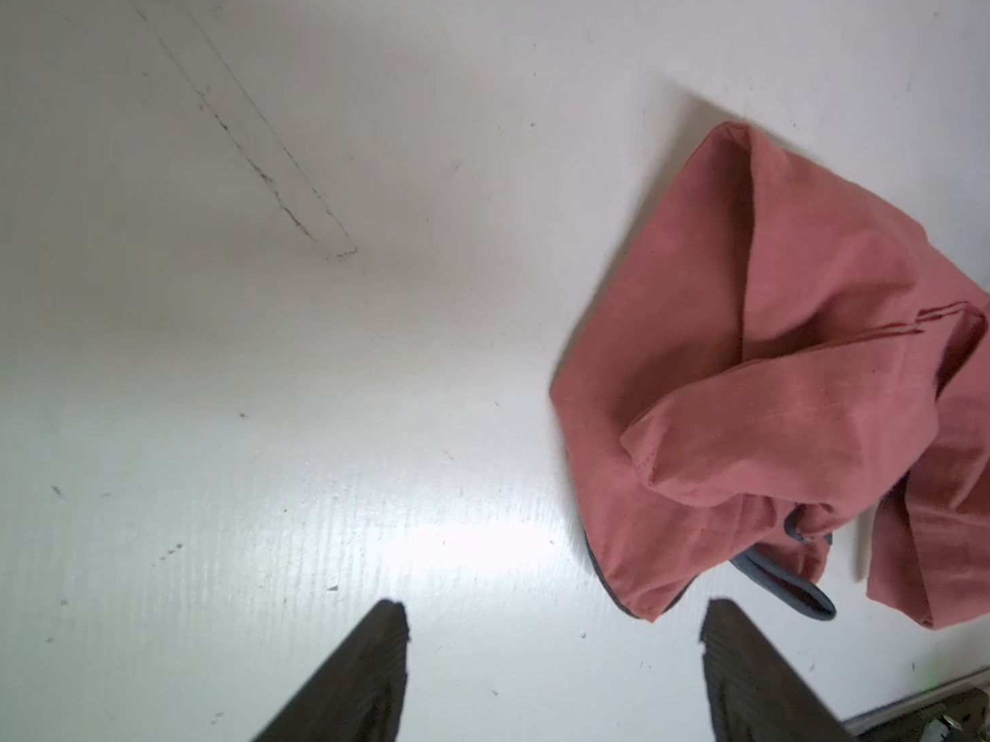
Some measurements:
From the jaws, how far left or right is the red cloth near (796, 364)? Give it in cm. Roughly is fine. 10 cm to the right
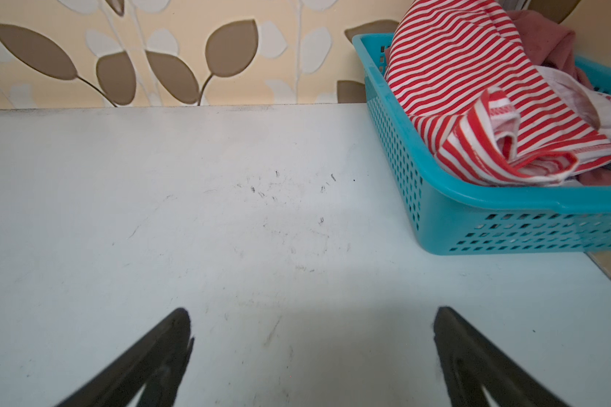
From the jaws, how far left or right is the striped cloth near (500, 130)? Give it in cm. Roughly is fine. 11 cm to the right
